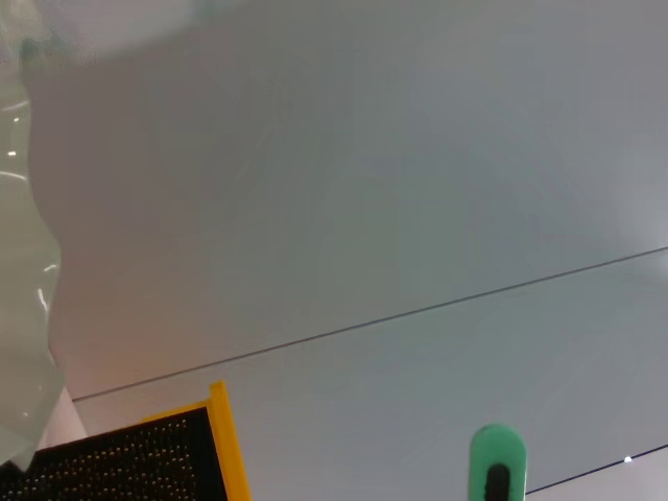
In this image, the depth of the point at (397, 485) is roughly 0.776 metres.
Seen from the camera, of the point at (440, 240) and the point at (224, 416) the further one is the point at (440, 240).
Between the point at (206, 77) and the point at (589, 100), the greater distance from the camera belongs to the point at (589, 100).
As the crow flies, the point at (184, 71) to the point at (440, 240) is 0.266 metres.
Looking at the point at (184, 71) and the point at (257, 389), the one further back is the point at (257, 389).
